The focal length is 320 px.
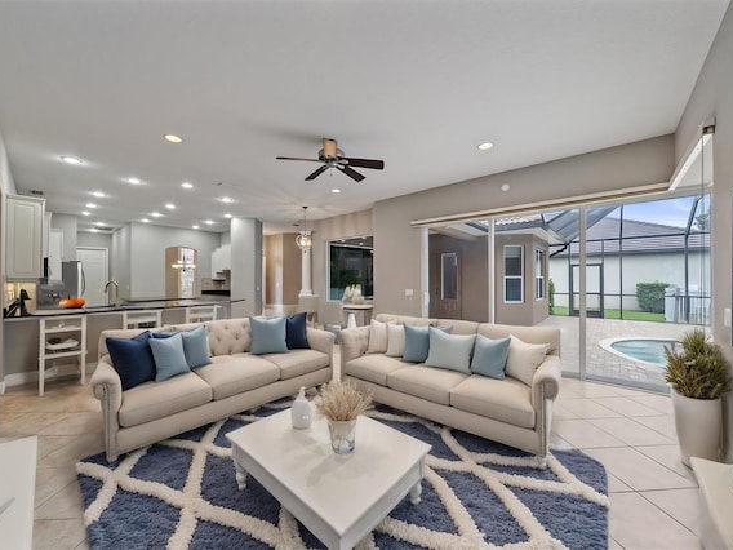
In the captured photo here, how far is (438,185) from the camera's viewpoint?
5.05m

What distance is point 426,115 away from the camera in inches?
112

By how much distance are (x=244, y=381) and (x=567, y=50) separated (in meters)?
3.53

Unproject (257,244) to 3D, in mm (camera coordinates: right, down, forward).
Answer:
(-2581, -715, 7507)

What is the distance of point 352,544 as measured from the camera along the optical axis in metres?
1.37

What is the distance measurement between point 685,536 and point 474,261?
13.6 feet

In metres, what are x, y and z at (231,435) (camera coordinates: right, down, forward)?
(-0.87, 1.04, 2.04)

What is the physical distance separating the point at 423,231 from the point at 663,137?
3089 millimetres

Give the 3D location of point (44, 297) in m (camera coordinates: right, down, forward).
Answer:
(-5.55, 0.39, 5.45)

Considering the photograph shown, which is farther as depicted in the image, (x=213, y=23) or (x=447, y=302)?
(x=447, y=302)

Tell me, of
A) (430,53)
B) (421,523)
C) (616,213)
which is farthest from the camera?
(616,213)

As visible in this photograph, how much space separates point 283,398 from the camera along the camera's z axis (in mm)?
3348

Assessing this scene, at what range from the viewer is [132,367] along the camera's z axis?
8.34ft

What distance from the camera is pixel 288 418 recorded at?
226cm

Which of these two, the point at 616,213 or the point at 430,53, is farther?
the point at 616,213

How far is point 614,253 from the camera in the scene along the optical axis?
4013 mm

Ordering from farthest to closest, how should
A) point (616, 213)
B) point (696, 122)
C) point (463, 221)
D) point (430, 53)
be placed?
point (463, 221)
point (616, 213)
point (696, 122)
point (430, 53)

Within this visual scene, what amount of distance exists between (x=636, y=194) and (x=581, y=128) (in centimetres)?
107

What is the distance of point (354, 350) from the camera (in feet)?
11.6

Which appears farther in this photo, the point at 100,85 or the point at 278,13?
the point at 100,85

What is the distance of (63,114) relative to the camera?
9.09 feet

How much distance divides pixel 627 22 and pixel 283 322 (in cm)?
372

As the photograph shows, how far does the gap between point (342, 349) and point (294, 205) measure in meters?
3.70
